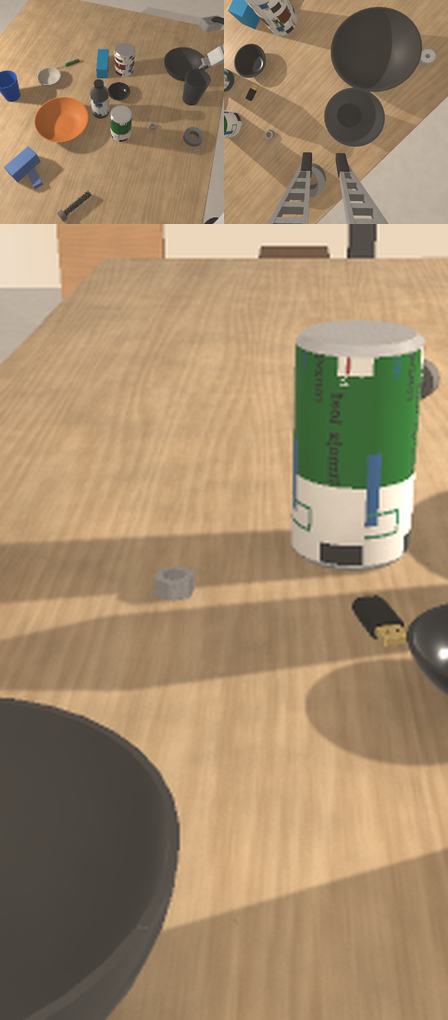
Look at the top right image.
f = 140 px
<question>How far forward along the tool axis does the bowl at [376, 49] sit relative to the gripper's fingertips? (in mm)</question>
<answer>Around 240 millimeters forward.</answer>
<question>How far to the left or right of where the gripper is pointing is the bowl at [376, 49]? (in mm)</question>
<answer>122 millimeters right.</answer>
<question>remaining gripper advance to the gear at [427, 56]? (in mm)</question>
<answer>Estimated 215 millimeters.</answer>
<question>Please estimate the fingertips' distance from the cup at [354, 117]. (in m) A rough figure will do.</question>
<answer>Around 0.21 meters, I'd say.</answer>
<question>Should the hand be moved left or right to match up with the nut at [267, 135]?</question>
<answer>Left, no doubt.</answer>
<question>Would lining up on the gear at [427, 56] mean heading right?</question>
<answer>yes</answer>
